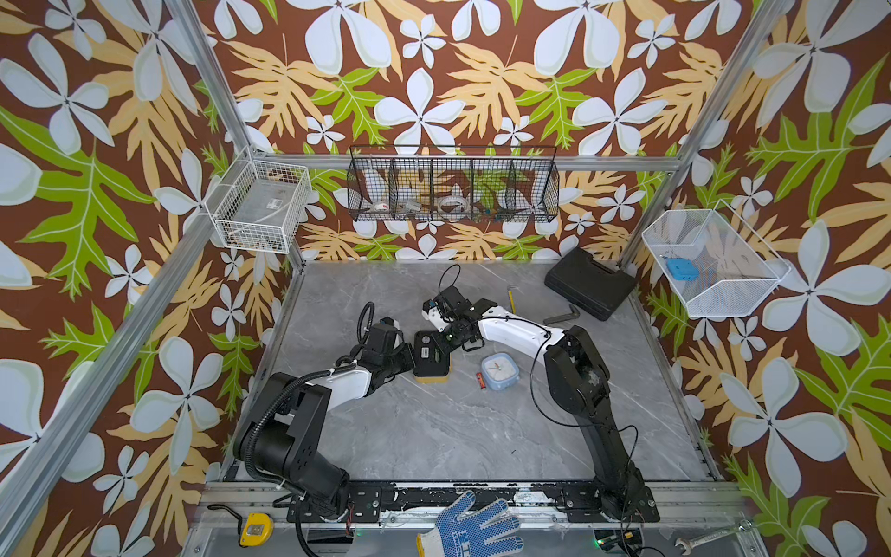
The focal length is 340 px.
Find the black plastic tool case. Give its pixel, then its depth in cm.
(600, 288), 110.4 cm
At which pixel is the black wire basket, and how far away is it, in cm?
(394, 181), 98.4 cm
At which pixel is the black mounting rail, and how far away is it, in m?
(537, 501), 0.768 m
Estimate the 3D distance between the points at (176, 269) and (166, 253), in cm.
4.8
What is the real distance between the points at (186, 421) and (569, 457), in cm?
86.3
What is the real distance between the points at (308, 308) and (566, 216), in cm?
89.6
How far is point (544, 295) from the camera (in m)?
1.160
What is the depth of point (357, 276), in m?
1.188
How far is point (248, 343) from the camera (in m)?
0.958
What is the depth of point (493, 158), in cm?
93.3
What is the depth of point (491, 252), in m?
1.238
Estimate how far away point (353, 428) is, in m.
0.865
